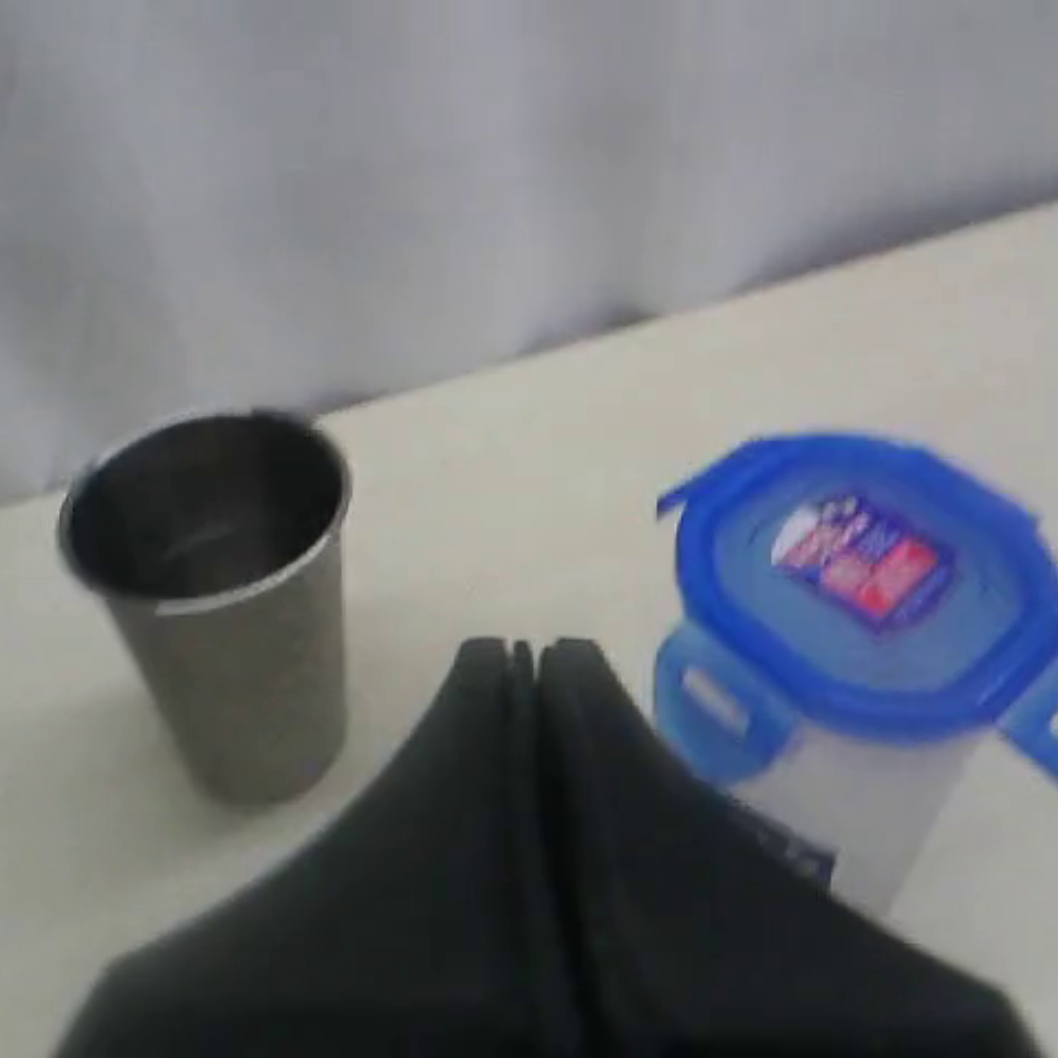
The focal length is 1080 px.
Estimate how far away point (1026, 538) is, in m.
0.255
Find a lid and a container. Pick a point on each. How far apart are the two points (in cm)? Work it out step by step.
Lid: pixel (891, 589), depth ≈ 24.7 cm
Container: pixel (871, 627), depth ≈ 23.9 cm
Offset in the image plane ≈ 1.0 cm
Depth offset = 24.7 - 23.9 = 0.8 cm
Distance = sqrt(offset in the image plane^2 + depth offset^2) = sqrt(1.0^2 + 0.8^2) = 1.3 cm
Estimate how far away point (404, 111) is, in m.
0.492
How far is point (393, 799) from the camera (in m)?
0.083
